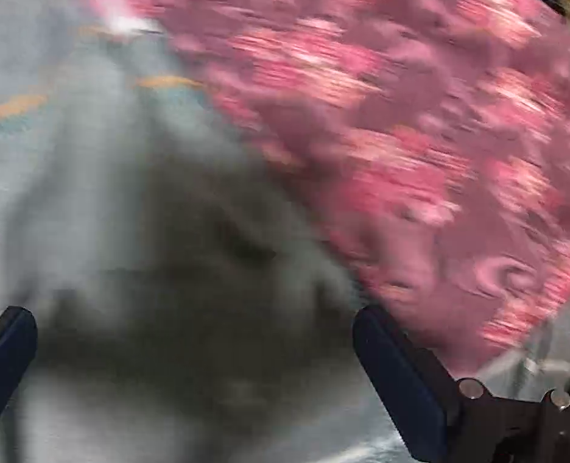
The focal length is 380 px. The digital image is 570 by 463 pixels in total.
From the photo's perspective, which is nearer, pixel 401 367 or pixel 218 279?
pixel 401 367

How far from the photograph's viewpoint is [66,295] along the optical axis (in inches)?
4.26

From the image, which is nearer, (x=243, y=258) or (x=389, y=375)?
(x=389, y=375)

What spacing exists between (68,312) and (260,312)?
0.217 ft

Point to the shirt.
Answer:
[366,58]

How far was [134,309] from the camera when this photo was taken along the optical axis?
0.371 ft

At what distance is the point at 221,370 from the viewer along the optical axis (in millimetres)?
120

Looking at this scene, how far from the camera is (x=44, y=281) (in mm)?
107

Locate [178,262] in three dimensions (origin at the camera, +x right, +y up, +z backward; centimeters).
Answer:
(-3.4, -1.0, -11.8)

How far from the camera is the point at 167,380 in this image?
11.4 centimetres

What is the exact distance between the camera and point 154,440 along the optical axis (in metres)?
0.111

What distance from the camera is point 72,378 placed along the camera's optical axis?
0.106 meters

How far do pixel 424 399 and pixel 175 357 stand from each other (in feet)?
0.259

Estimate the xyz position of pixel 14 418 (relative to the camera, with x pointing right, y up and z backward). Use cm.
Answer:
(-9.1, -7.1, -9.7)

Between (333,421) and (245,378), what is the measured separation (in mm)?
42

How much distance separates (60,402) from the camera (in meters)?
0.103

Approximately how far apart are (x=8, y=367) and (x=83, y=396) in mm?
39
